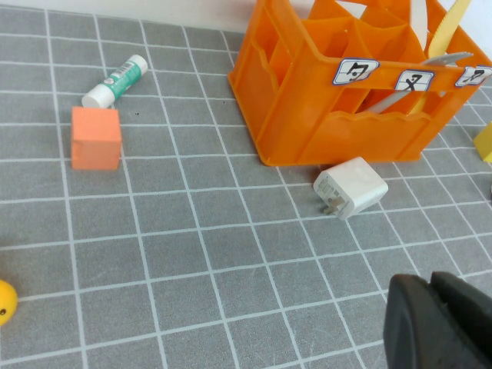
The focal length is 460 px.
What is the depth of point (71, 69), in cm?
43.1
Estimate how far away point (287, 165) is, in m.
0.437
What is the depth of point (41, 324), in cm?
28.7
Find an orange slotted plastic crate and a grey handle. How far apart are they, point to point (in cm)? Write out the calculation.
Orange slotted plastic crate: at (322, 115), depth ≈ 38.5 cm
Grey handle: at (392, 101), depth ≈ 41.6 cm
Offset in the image plane ≈ 6.9 cm
Depth offset = 41.6 − 38.5 = 3.1 cm
Distance = √(offset in the image plane² + depth offset²) = √(6.9² + 3.1²) = 7.6 cm
